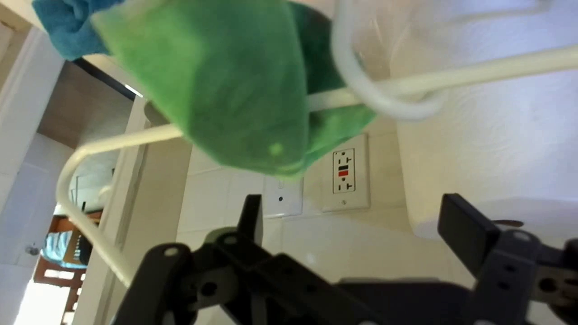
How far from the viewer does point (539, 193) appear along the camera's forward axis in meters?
0.240

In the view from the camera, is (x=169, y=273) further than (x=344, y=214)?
No

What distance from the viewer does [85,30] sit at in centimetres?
40.3

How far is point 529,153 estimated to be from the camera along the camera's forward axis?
250 mm

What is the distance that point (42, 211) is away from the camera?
277.0cm

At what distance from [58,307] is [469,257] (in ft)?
18.269

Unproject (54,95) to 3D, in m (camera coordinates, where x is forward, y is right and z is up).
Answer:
(2.387, -1.701, 0.499)

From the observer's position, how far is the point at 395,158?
1.558ft

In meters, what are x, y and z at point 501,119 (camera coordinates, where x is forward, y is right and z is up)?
(0.266, 0.169, 0.036)

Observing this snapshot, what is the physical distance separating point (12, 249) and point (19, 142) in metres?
1.517

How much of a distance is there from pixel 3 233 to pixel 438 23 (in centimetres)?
319.6

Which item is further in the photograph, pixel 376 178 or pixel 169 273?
pixel 376 178

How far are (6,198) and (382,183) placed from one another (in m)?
1.631

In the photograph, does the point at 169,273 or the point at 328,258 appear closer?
the point at 169,273

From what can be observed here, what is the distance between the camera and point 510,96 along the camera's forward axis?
0.269 m

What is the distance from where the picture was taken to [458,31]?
32.5cm

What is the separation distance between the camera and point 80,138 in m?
2.994

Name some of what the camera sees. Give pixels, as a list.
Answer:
- towel (244,85)
